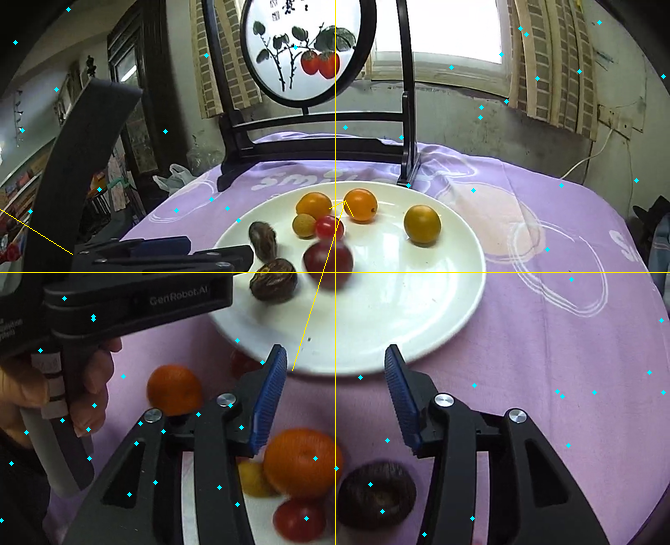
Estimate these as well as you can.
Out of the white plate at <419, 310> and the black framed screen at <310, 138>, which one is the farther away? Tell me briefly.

Looks like the black framed screen.

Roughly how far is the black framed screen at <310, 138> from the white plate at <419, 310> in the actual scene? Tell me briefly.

I'd say 0.355 meters.

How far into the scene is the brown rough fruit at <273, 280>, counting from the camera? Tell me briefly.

That's 0.207 meters.

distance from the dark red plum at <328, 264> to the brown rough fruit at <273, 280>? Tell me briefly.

Around 0.047 meters, point to point.

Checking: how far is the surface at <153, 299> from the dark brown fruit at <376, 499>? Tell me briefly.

That's roughly 0.142 meters.

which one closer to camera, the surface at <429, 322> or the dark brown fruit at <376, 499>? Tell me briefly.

The dark brown fruit at <376, 499> is closest.

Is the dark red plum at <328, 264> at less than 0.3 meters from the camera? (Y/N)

Y

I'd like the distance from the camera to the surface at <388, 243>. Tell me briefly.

Approximately 0.263 meters.

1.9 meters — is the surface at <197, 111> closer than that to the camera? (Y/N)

Y

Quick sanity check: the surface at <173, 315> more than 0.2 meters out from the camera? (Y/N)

N

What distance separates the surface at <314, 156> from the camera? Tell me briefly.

It's about 0.408 meters away.

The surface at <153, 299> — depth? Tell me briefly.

Its depth is about 0.081 meters.

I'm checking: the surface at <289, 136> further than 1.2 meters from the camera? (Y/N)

N

